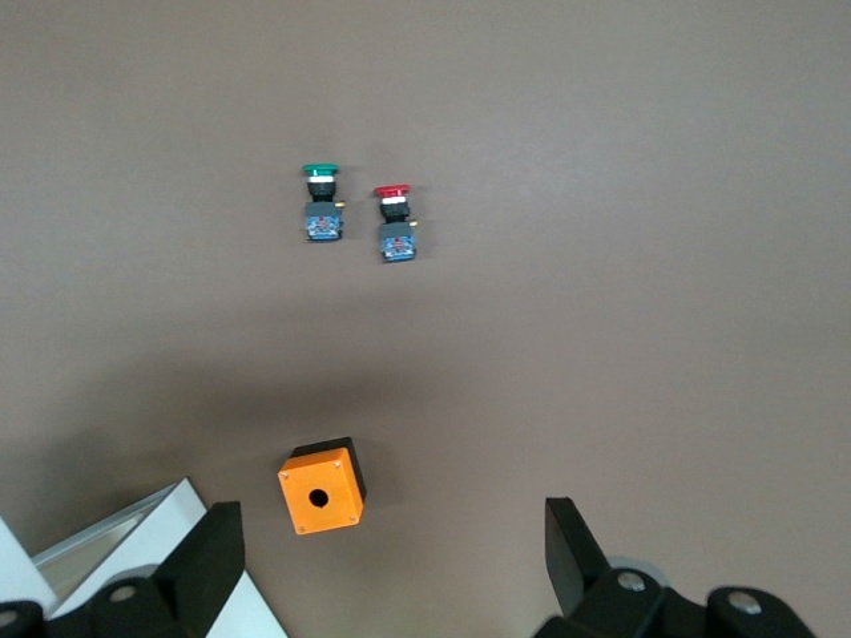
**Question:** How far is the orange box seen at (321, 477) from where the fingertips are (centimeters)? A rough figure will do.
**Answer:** approximately 42 centimeters

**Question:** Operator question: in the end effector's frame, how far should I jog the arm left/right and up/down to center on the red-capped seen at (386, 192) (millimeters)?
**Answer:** 29 millimeters to the left, 149 millimeters up

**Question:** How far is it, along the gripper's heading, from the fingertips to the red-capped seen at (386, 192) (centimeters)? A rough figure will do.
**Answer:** approximately 39 centimeters

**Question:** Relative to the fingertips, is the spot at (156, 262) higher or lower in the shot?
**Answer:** higher

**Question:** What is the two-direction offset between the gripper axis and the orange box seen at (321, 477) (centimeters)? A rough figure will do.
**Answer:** 10 centimeters to the left, 15 centimeters down

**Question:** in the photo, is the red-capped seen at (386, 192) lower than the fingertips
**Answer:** no

